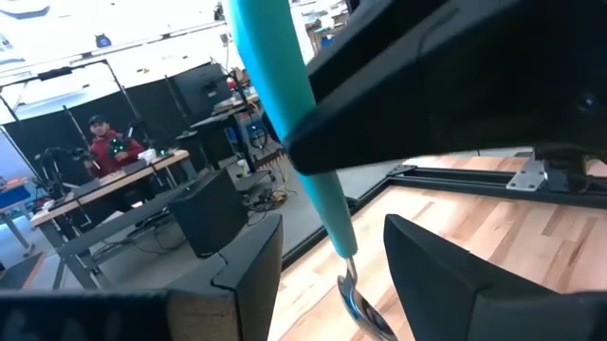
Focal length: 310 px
Which direction and how far sideways to align the fingertips with the pale-blue handle located at column 262, row 22?
Left: 19 millimetres.

